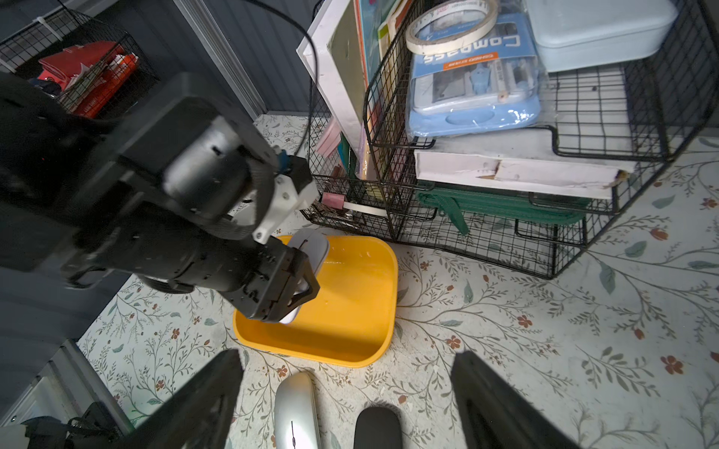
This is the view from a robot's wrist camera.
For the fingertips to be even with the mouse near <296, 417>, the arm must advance 12.4 centimetres.
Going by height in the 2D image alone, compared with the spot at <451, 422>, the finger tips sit higher.
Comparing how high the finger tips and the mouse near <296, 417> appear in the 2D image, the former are higher.
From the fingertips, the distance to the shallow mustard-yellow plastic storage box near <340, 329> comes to 30.5 centimetres.
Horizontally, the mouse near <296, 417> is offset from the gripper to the left.
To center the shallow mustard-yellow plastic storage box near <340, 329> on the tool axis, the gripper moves 1.6 centimetres to the left and 22.1 centimetres down.
